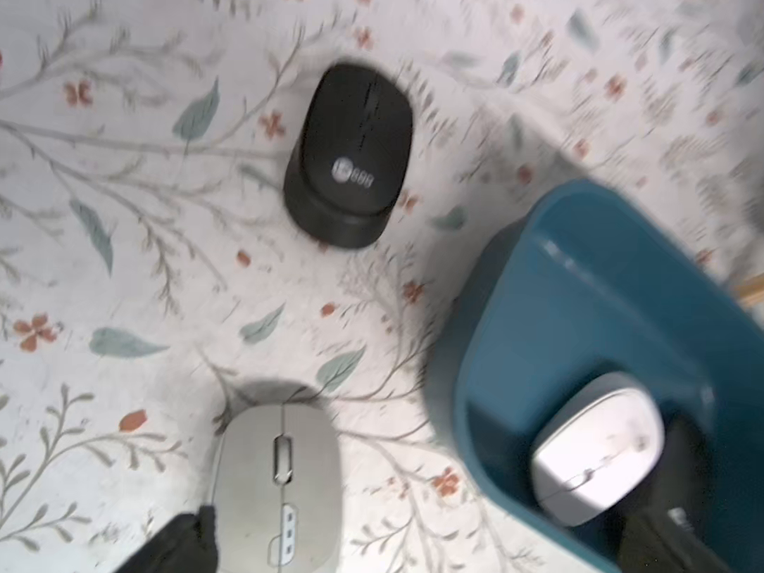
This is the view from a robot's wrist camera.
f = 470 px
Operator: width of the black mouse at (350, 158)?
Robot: Approximately 5.6 cm.
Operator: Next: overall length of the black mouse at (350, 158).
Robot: Approximately 9.2 cm.
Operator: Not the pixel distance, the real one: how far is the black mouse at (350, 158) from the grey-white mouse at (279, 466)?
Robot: Approximately 13.9 cm.
